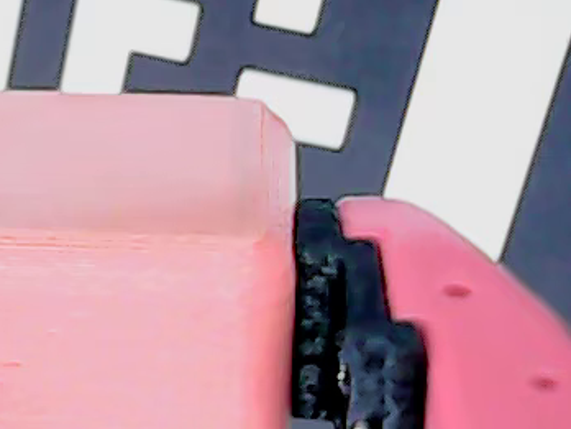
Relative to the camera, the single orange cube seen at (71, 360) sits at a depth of 11.2 centimetres.
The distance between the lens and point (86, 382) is 11.3 centimetres.
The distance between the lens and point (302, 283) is 11.7 centimetres.
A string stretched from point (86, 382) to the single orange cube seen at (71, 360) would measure 0.3 centimetres.
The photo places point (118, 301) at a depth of 11.0 centimetres.
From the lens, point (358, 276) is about 11.3 centimetres away.
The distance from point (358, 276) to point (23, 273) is 3.4 centimetres.
